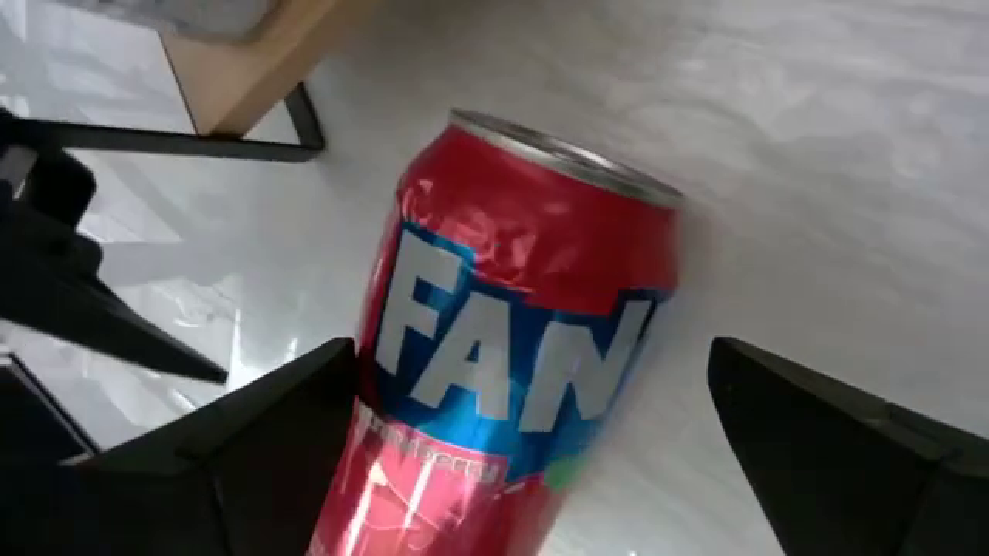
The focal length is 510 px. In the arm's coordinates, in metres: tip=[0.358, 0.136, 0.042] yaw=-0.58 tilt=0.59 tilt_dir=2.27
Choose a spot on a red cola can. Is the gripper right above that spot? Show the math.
Red cola can: pixel (523, 280)
Going straight down, the gripper lands at: (538, 366)
Gap right in the picture ≈ 0.005 m (measured in the arm's xy plane; from this camera angle, the point appears left of the landing spot)
Gap up in the picture ≈ 0.023 m
Picture right, in the arm's axes = (cos(yaw), sin(yaw)) = (cos(-0.58), sin(-0.58)) = (0.836, -0.548)
Picture up, in the arm's axes = (-sin(yaw), cos(yaw)) = (0.548, 0.836)
Move = gap right * picture right + gap up * picture up = 0.005 * (0.836, -0.548) + 0.023 * (0.548, 0.836) = (0.017, 0.016) m
Target = tip + move = (0.358, 0.136) + (0.017, 0.016) = (0.375, 0.152) m
Length of the move = sqrt(0.017^2 + 0.016^2) = 0.023 m
Lined up (within 0.02 m)? 0.023 >= 0.02, so no
